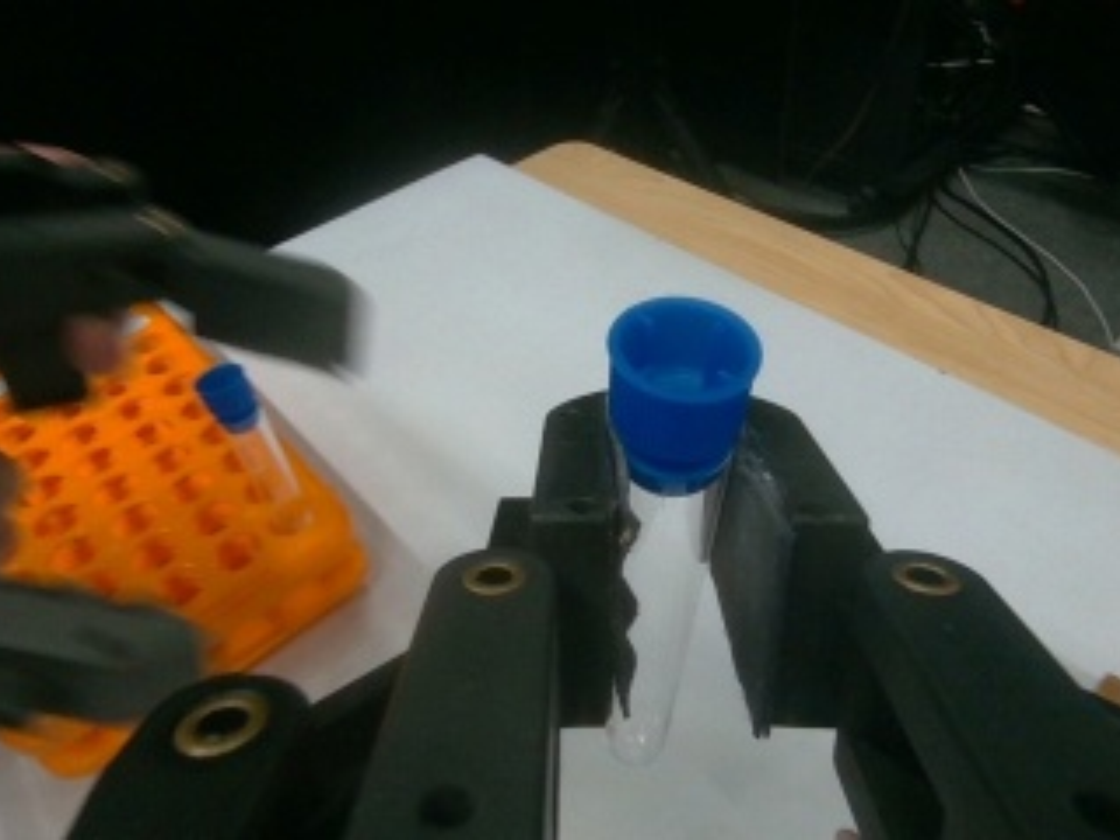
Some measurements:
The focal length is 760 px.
how wide would u say the blue cap @ 680,341 is
(Unit: cm) Number only.
Answer: 1.2
Tell me the actual length of the blue cap @ 680,341. (Unit: cm) Number only.
Answer: 1.9
Which one is more in the foreground, the blue cap @ 680,341 or the test tube @ 222,386?
Answer: blue cap
